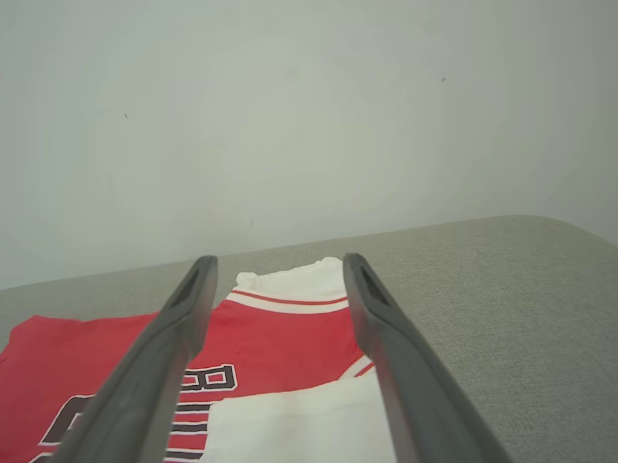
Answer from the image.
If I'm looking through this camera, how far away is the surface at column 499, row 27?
527mm.
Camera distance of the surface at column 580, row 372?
215mm.
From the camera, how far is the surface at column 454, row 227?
470mm.
